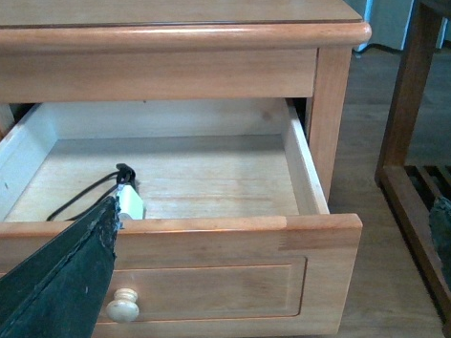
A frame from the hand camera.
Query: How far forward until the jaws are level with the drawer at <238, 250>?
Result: 4.9in in the pointing direction.
